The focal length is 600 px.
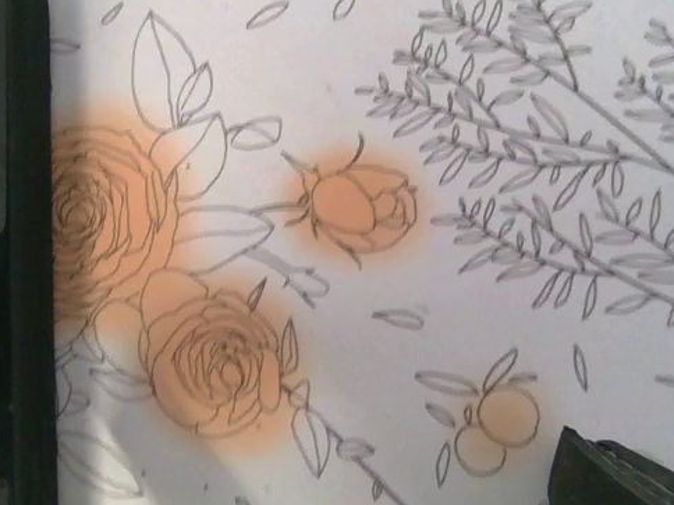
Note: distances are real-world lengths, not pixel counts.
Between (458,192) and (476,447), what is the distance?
44mm

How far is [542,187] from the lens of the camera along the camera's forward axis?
0.11 meters

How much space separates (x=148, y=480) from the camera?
10.9 centimetres

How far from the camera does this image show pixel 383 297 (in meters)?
0.11

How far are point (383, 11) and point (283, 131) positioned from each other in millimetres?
29

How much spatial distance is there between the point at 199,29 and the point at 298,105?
0.03 m

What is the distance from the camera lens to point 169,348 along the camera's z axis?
0.11m

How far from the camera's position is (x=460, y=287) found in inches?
4.22

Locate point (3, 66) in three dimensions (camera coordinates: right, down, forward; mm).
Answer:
(-66, -37, 112)

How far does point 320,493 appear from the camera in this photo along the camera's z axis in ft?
0.34

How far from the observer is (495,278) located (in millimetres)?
107

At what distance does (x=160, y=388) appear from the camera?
0.11m

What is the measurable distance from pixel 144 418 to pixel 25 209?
0.150 ft

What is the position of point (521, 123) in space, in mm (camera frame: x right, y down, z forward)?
(32, -23, 110)

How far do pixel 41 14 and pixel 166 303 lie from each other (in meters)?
0.07

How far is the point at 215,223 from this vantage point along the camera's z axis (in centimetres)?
11.4

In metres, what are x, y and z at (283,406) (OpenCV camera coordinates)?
(-0.010, 0.028, 0.108)

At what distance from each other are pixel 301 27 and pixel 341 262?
0.05 meters
